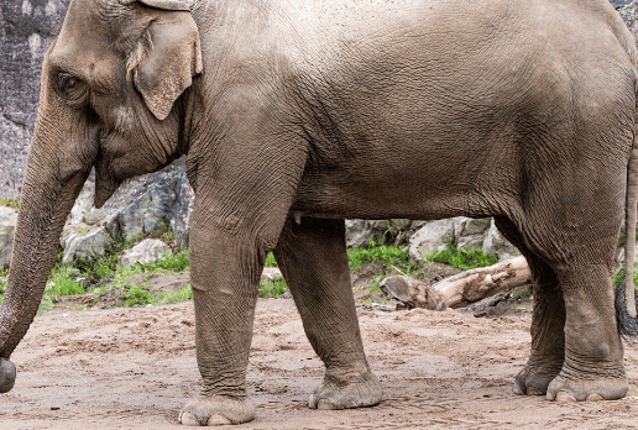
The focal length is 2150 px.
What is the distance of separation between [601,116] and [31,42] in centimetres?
1335

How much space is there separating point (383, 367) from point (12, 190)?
10.2 metres

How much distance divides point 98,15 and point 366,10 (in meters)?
1.33

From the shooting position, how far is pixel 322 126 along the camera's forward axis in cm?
1063

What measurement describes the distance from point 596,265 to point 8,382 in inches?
122

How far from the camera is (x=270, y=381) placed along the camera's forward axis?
13.3 m

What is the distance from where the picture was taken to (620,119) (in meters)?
10.9

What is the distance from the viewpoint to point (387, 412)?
11.2 meters

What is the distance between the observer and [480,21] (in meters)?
10.7

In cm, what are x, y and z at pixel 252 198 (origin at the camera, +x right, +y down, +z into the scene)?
(-32, -8, 1038)

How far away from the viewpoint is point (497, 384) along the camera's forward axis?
12.5m

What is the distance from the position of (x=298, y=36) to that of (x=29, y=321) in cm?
205

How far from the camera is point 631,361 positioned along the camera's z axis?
44.3ft

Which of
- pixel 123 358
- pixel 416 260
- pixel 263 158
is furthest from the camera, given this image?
pixel 416 260

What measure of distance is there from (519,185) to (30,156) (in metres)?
2.54

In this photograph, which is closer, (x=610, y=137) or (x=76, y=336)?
(x=610, y=137)

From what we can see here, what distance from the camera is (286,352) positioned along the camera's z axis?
15113 millimetres

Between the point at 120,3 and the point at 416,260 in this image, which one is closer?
the point at 120,3

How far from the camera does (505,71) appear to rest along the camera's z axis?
1060cm

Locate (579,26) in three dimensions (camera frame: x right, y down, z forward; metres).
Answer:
(1.32, -0.95, 10.88)

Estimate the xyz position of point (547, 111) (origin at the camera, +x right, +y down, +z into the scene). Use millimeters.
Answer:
(1130, -511, 10651)

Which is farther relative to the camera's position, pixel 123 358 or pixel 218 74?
pixel 123 358

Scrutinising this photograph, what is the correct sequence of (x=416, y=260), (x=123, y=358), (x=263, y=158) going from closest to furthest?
1. (x=263, y=158)
2. (x=123, y=358)
3. (x=416, y=260)
